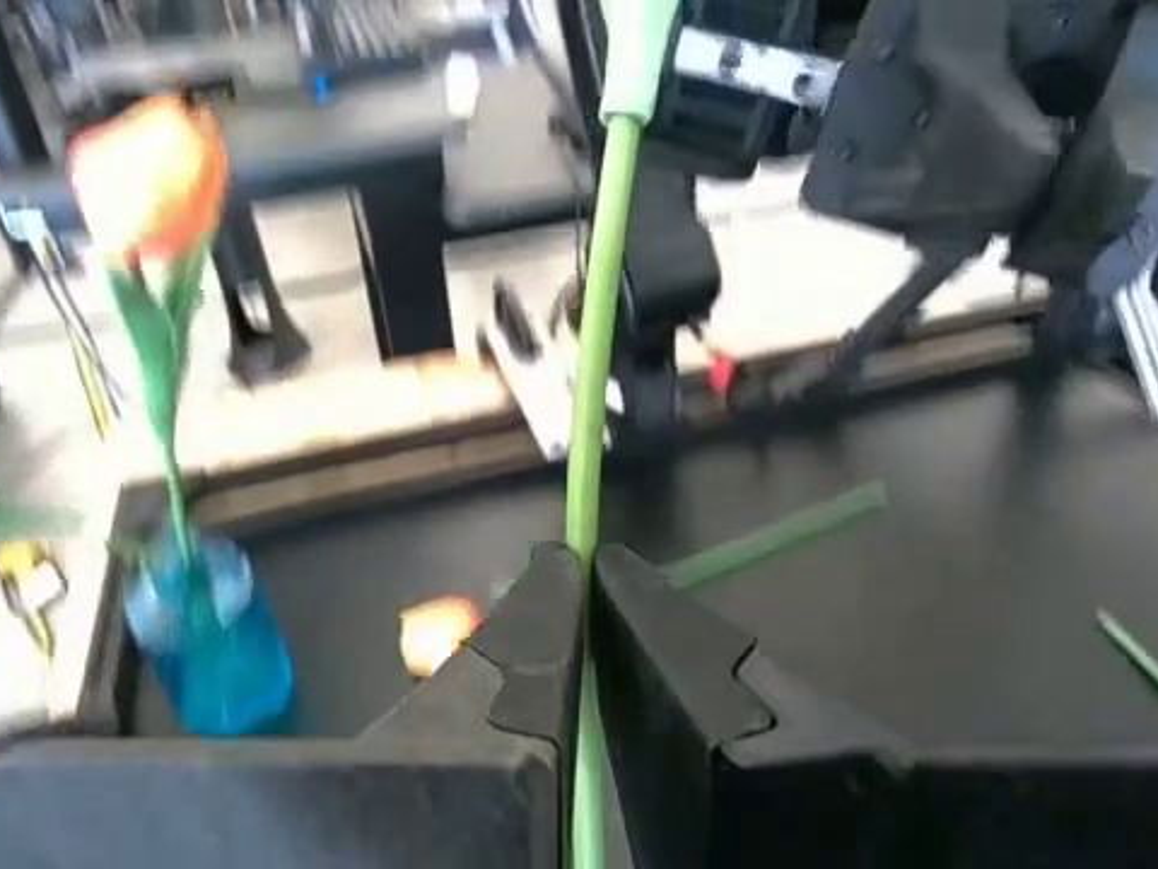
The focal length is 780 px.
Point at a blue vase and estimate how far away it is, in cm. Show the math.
Pixel: (206, 631)
Edge pixels: (153, 663), (269, 610)
Size in the image = √((269 − 153)² + (663 − 610)²) = 128 px
Actual size ≈ 5.9 cm
Depth = focal length × actual size / size in the image = 780 × 5.9 / 128 = 36.0 cm
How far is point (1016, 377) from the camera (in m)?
0.614
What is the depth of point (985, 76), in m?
0.169
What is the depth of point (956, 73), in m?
0.172
